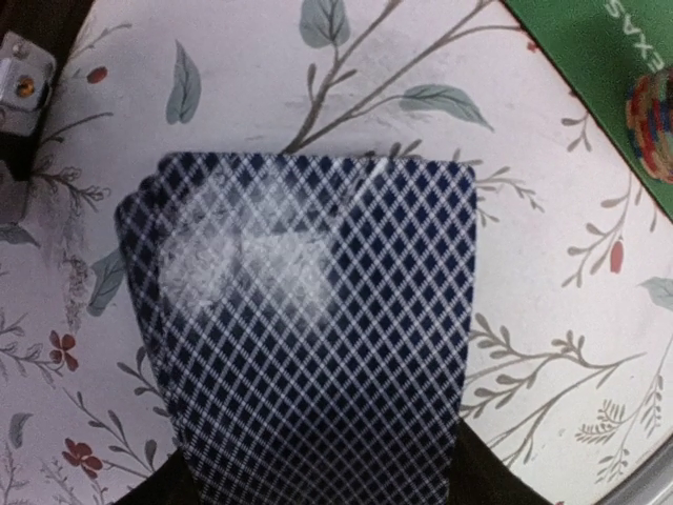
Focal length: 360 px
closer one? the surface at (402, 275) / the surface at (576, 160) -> That's the surface at (402, 275).
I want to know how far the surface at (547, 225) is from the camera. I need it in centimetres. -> It's 9 cm away.
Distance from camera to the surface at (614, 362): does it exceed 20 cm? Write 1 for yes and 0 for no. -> 0
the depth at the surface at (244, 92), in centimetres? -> That's 9 cm.
